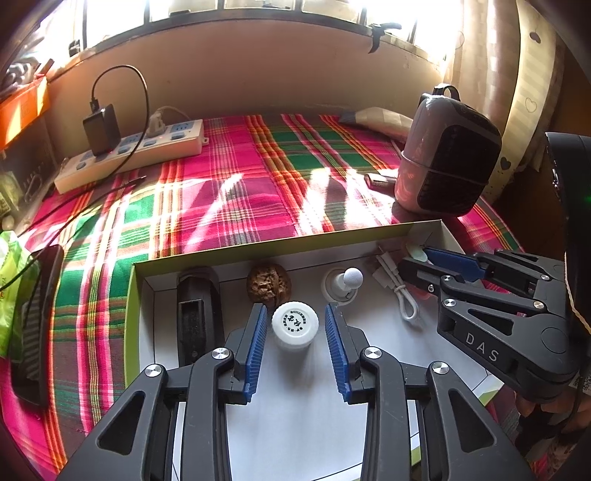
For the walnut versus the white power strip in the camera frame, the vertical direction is down.
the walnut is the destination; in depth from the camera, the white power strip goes closer
